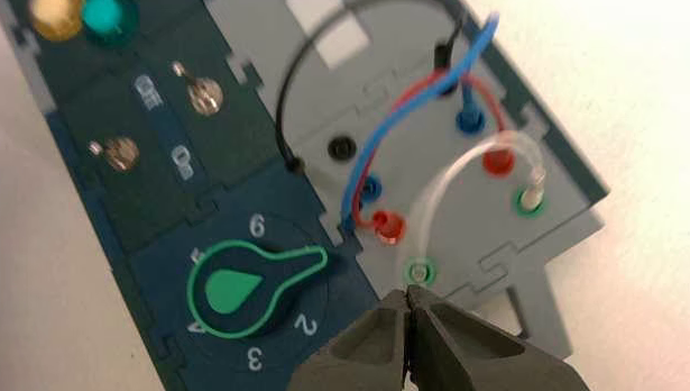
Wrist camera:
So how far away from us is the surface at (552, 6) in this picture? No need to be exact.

12 inches.

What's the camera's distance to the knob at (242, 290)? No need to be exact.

8 inches.

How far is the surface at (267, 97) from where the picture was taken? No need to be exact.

10 inches.

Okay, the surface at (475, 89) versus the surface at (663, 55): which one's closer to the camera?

The surface at (475, 89).

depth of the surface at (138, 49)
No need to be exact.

11 inches.

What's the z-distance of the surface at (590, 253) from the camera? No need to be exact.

11 inches.

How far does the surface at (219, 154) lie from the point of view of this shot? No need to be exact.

10 inches.

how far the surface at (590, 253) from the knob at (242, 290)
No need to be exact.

8 inches.

